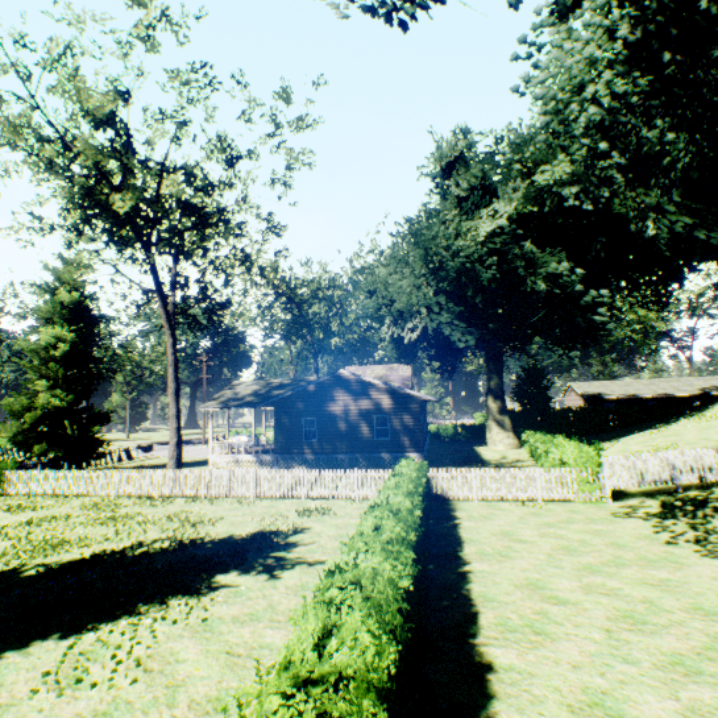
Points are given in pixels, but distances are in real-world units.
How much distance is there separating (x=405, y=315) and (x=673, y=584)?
2539 cm

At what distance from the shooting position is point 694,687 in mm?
6468

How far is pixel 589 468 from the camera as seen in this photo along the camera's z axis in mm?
17588

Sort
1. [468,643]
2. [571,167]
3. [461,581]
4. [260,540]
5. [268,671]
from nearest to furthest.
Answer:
[268,671], [468,643], [461,581], [260,540], [571,167]

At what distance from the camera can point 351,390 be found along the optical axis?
29130mm

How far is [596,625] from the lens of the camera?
323 inches

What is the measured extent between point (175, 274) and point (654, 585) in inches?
996

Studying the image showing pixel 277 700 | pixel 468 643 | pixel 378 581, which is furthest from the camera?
pixel 468 643

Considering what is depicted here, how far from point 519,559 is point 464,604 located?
3.24 metres

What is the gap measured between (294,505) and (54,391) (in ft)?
72.3

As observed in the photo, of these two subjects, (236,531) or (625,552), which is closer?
(625,552)

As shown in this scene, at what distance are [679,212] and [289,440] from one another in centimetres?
2910

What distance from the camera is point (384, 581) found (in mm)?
5984

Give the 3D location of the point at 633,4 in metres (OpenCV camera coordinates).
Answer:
(4.56, -5.93, 7.01)

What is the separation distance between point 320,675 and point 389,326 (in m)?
32.9

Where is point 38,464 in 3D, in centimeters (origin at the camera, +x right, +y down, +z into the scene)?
(-2253, 738, 2882)

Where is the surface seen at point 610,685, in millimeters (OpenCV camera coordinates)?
(3574, 4661, 6498)

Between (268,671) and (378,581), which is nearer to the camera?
(268,671)

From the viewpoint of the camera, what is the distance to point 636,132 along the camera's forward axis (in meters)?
12.7

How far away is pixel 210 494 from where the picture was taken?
66.3ft

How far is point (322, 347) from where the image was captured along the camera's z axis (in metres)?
52.9

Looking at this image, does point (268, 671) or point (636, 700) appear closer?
point (268, 671)

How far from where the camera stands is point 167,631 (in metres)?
8.08
